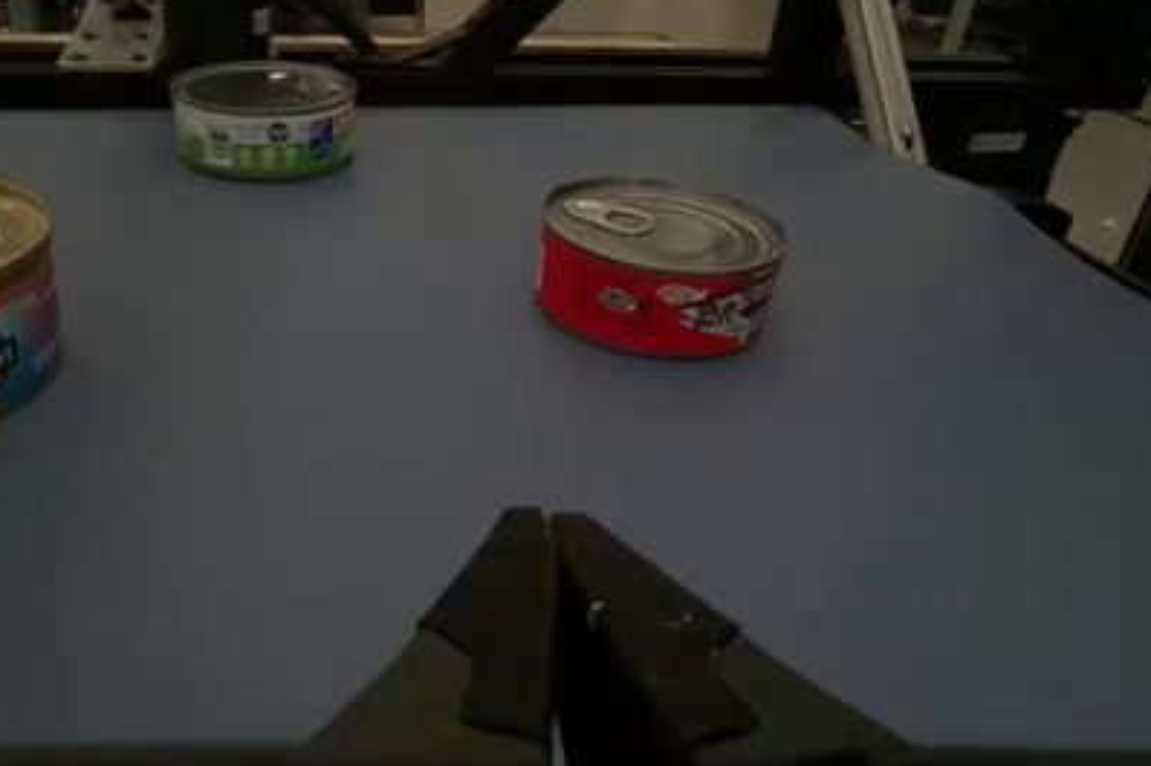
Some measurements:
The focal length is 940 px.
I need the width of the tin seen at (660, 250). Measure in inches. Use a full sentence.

A gripper closing on the tin seen at (660, 250) needs an opening of about 3.0 inches.

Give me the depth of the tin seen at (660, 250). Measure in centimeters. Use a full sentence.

The tin seen at (660, 250) is at a depth of 30.3 centimeters.

